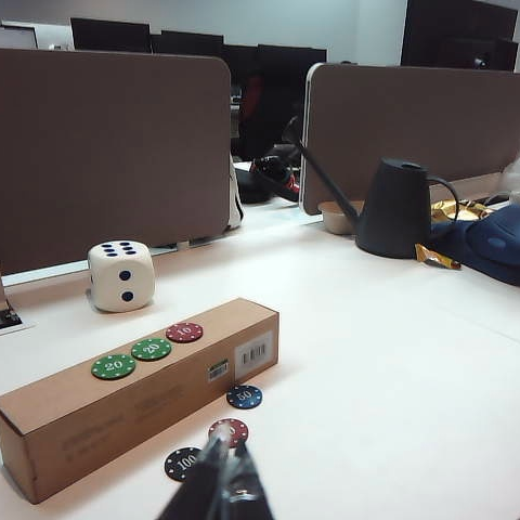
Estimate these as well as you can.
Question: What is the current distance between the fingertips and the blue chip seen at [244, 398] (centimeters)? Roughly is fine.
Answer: around 44 centimeters

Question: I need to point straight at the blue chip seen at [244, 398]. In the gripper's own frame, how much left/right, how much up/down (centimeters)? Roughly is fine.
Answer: left by 3 centimeters / down by 30 centimeters

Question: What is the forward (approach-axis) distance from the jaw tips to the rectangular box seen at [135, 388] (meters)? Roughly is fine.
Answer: around 0.26 meters

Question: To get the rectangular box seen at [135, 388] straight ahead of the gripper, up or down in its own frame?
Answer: down

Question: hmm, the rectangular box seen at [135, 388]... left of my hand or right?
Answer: left

